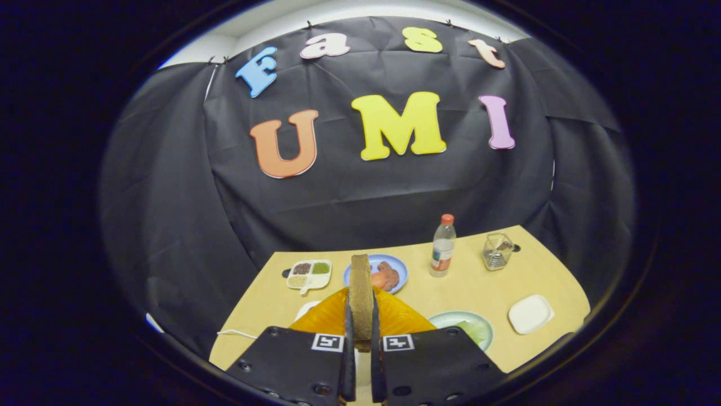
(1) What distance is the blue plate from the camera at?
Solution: Approx. 58.3cm.
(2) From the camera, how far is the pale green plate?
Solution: Approx. 32.2cm.
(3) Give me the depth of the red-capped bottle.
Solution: Approx. 46.1cm.
